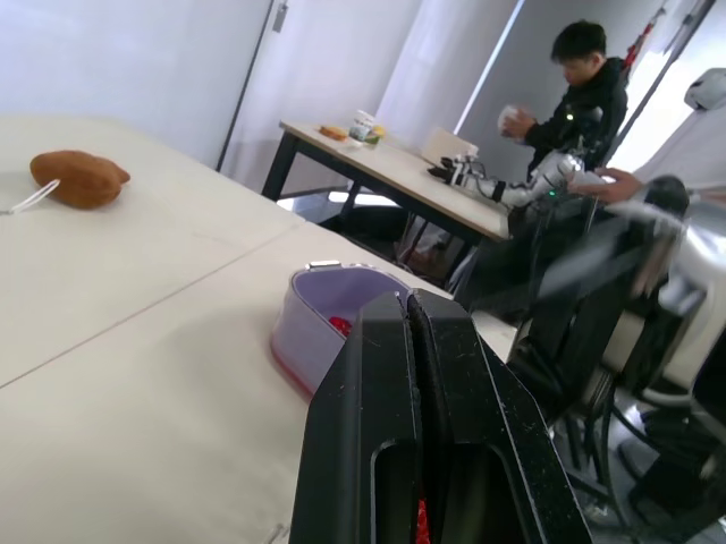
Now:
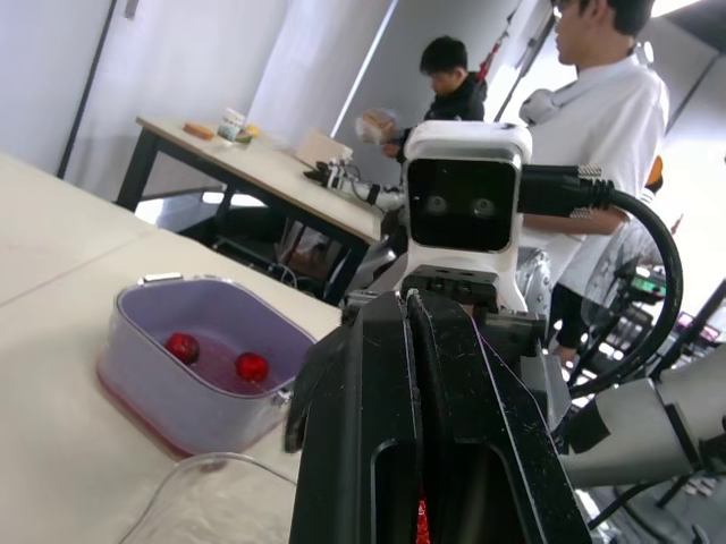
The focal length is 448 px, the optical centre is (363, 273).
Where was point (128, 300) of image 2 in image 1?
[300, 282]
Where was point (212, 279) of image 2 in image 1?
[366, 267]
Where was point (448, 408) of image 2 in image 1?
on the gripper
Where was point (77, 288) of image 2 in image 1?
[246, 272]
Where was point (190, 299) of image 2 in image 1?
[347, 286]
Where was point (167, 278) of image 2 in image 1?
[328, 264]
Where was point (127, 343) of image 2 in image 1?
[301, 321]
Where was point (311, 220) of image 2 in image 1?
[436, 217]
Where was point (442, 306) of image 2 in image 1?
on the gripper
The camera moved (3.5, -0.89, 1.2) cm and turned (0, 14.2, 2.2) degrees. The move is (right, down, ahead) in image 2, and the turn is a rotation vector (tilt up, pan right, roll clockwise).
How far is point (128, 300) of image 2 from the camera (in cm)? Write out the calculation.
In image 1: (300, 282)
Lens distortion: small
With the camera's turn undone = (300, 282) rotated by (0, -14.2, -2.2) degrees = (181, 287)
Shift in x = 181 − 128 = 53 px
Pixels from centre = 181 − 363 = -182 px
Depth = (focal length × move right − pixels from centre × move ahead) ÷ shift = (448 × 3.5 − (-182) × 1.2) ÷ 53 = (1568 − (-218.4)) ÷ 53 = 1786.4 ÷ 53 = 33.7 cm
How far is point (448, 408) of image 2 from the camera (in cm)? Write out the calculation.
In image 1: it moves with the camera, so can't triangulate
Depth ≈ 6.0 cm
